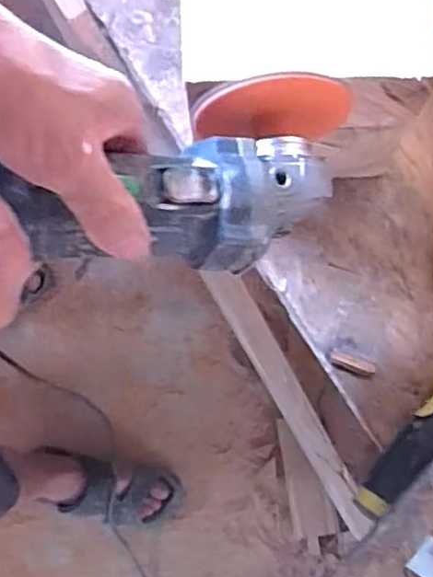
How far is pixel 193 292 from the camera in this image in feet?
3.88

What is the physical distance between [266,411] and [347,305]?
2.210ft

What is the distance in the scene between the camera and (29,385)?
47.34 inches

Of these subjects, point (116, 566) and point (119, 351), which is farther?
point (119, 351)

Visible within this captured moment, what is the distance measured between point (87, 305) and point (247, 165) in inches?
34.12

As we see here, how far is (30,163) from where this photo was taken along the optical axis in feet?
1.00

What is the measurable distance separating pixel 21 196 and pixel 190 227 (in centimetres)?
8.7

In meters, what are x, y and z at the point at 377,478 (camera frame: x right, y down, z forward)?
(0.117, 0.138, 0.466)

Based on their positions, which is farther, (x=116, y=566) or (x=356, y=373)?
(x=116, y=566)

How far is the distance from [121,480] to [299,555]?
331 mm

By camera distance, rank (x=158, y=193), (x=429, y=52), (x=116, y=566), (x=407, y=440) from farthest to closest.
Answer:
(x=116, y=566) > (x=407, y=440) > (x=429, y=52) > (x=158, y=193)

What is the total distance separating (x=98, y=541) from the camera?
1097 millimetres

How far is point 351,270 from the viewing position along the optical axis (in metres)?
0.52

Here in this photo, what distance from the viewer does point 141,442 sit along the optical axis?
1.17m

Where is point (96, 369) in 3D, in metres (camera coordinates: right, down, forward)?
(-0.218, 0.148, 1.192)

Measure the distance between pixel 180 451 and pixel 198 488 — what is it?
0.239 feet

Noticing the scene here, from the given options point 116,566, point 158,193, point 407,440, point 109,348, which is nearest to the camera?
point 158,193

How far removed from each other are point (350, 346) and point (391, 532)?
0.467ft

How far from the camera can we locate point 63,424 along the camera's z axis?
3.873ft

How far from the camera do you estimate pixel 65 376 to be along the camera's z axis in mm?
1192

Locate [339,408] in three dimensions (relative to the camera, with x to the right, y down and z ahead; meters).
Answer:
(0.207, 0.201, 1.085)

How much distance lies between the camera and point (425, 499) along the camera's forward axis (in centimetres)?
43.7
